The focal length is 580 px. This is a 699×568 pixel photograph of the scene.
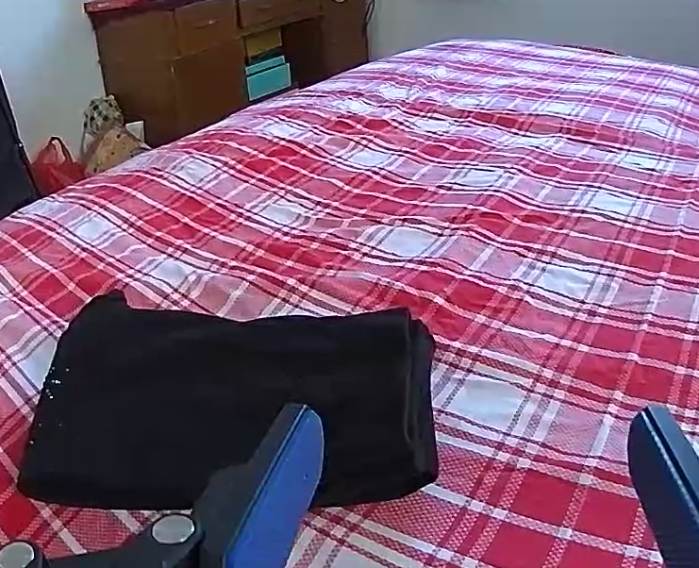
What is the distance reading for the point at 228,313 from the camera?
1.643ft

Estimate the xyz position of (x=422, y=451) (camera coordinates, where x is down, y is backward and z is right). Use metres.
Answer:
(0.093, -0.311, 0.038)

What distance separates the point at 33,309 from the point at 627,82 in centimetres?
109.4

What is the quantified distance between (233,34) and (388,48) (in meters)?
0.871

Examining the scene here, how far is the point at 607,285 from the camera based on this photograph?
0.469 metres

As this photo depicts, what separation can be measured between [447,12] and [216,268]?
2184mm

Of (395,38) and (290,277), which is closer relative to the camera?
(290,277)

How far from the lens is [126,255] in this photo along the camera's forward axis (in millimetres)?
587

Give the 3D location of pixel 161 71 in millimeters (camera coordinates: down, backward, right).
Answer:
(-734, -1905, -696)

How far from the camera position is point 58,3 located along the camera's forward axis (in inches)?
73.82

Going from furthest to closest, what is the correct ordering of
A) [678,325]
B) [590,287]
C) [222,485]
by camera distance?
[590,287] → [678,325] → [222,485]

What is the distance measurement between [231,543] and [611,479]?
29.4 centimetres

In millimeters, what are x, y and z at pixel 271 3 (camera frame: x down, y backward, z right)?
(-1093, -2109, -352)

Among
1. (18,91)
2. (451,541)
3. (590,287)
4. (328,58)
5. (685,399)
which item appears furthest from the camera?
(328,58)

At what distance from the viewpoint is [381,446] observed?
0.310 metres

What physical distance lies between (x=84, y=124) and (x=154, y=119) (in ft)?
1.192

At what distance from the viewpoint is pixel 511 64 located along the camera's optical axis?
46.48 inches

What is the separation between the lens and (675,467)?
8.6cm

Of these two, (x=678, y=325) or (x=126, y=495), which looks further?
(x=678, y=325)

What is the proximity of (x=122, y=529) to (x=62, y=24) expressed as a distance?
2.215 m

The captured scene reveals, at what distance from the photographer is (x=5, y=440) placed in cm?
38.0

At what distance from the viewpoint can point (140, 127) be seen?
2.078 m

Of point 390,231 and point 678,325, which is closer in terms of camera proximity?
point 678,325
